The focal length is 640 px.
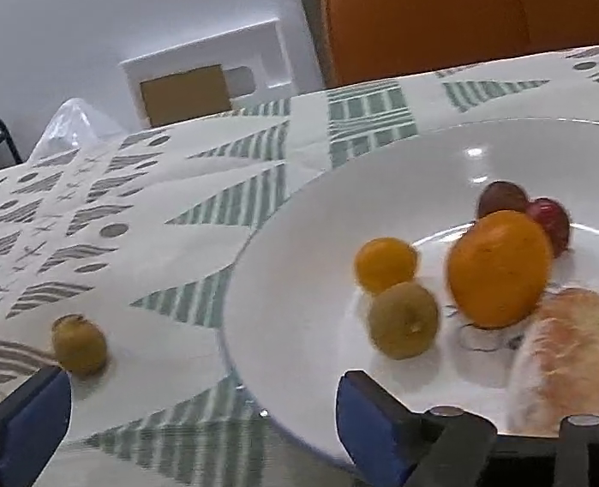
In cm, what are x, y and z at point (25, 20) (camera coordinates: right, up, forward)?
(-76.1, 63.7, 161.4)

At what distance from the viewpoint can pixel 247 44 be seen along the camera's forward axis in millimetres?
1601

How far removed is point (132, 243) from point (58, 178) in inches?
6.65

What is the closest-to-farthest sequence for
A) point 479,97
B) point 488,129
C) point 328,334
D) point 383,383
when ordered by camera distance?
point 383,383, point 328,334, point 488,129, point 479,97

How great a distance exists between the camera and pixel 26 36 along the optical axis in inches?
64.62

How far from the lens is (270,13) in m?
1.57

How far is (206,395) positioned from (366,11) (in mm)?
487

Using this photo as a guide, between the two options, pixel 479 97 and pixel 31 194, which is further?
pixel 31 194

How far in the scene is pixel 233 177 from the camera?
1.278 ft

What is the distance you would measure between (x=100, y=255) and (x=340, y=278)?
0.515 feet

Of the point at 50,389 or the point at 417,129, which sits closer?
the point at 50,389

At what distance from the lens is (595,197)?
0.836 ft

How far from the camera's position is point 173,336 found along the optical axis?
27.2 cm

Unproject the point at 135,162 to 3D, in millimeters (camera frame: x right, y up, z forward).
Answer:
(-122, 61, 466)

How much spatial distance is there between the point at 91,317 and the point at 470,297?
0.587ft

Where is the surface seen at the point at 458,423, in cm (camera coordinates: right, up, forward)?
(2.5, -2.7, 9.4)

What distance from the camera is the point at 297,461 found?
0.20 m

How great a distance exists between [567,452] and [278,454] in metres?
0.14

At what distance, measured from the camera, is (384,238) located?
0.26 metres

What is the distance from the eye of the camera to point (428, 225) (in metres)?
0.28

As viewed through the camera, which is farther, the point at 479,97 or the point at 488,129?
the point at 479,97

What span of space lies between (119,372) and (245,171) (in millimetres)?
171

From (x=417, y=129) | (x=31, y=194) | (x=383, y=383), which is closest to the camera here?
(x=383, y=383)
